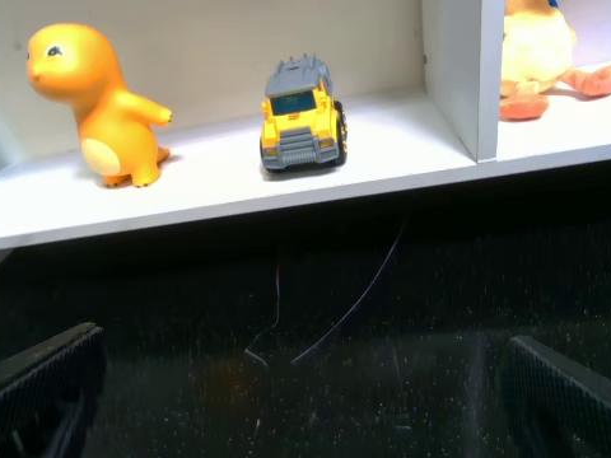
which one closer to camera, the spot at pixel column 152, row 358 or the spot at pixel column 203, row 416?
spot at pixel column 203, row 416
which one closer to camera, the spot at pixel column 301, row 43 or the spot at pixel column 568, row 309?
spot at pixel column 568, row 309
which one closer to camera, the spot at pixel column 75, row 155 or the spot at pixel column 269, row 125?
spot at pixel column 269, row 125
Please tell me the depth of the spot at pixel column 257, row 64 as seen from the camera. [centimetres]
44.1
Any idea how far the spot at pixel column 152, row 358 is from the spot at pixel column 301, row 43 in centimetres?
33.5
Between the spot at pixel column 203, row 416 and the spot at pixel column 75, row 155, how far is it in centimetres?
37.4
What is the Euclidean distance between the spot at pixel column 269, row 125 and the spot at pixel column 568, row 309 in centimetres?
24.1
